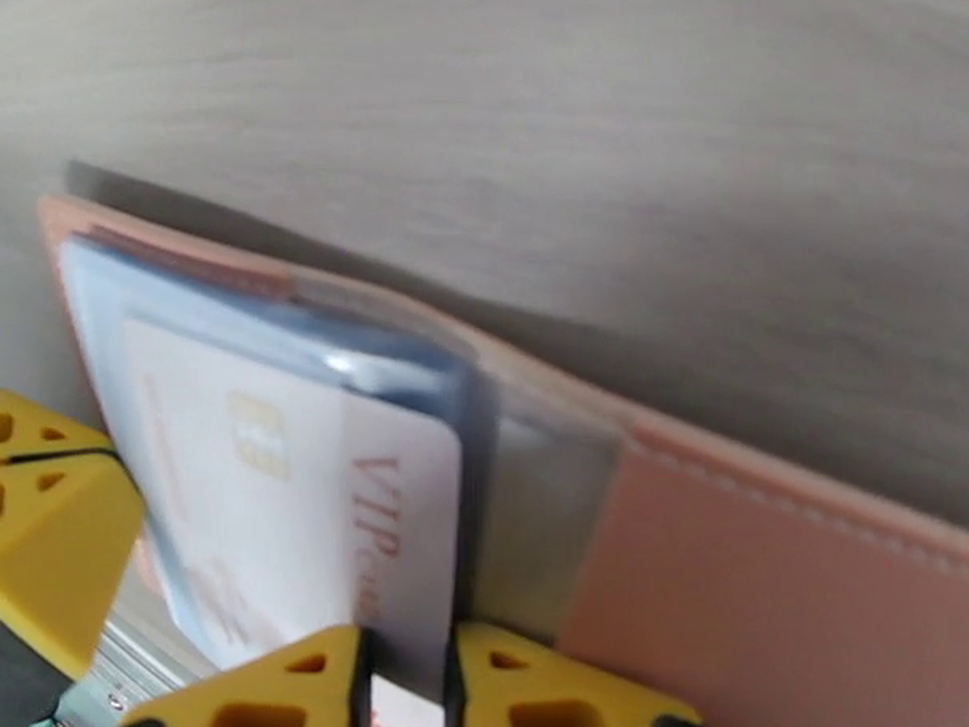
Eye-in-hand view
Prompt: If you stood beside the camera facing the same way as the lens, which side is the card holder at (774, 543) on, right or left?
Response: right

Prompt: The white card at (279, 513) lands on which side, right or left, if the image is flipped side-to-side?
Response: right

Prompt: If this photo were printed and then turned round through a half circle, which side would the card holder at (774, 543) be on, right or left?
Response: left

